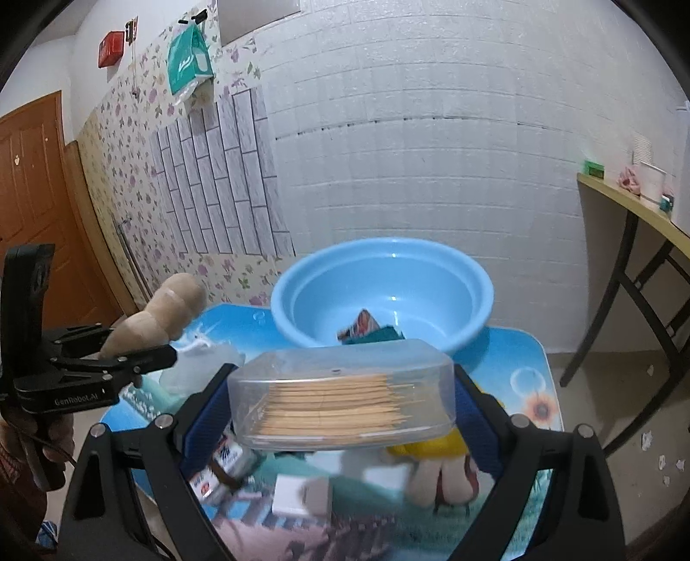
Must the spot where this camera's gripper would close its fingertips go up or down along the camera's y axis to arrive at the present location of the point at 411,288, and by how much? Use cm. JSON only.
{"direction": "up", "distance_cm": 4.0}

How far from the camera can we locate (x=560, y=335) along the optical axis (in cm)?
71.8

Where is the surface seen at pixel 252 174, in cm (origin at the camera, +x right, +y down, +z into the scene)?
(-29.3, -38.2, 77.0)

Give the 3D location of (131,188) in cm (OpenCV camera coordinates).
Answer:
(-110.0, -53.3, 97.4)

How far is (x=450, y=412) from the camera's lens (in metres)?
0.088

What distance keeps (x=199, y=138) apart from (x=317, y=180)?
49.5 centimetres

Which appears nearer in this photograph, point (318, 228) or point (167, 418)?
point (167, 418)

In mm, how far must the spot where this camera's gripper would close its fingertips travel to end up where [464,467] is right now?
145

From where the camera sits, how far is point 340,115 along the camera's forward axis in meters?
0.595

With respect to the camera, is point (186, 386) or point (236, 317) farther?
point (236, 317)

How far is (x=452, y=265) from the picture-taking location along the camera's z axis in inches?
13.24

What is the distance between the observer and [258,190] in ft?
2.622

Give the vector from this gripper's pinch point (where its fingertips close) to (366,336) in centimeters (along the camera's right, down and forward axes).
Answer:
(2.8, 1.9, 18.9)

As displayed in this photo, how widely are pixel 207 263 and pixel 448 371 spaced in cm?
118.1

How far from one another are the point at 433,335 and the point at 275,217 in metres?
0.681

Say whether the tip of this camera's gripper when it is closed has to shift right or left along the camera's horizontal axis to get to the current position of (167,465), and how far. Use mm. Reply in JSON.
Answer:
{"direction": "left", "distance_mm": 47}

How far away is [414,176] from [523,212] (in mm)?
322

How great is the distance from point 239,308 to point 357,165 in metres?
0.483

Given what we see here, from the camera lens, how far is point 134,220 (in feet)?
3.603

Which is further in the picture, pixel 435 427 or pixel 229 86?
pixel 229 86

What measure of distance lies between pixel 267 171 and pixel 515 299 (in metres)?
0.893

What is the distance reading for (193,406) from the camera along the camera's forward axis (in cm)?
7.6

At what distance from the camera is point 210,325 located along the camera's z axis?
17.07 inches

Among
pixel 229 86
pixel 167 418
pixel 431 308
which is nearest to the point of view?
pixel 167 418

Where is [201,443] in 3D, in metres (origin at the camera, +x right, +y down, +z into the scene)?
(-0.046, 0.050, 0.068)

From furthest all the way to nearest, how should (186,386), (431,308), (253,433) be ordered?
(431,308), (186,386), (253,433)

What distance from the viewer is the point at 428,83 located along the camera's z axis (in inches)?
18.82
